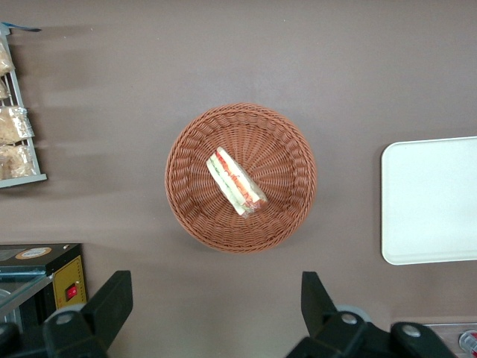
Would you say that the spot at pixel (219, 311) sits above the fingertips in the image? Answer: Nope.
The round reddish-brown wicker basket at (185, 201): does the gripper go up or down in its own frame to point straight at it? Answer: It's down.
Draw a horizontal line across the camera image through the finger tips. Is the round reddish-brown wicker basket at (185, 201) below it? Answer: Nope.
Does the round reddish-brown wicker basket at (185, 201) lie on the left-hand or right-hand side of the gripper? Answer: The round reddish-brown wicker basket at (185, 201)? left.
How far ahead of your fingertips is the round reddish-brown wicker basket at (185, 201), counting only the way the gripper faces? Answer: 430mm along the approach axis.
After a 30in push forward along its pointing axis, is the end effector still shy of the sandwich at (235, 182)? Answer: Nope
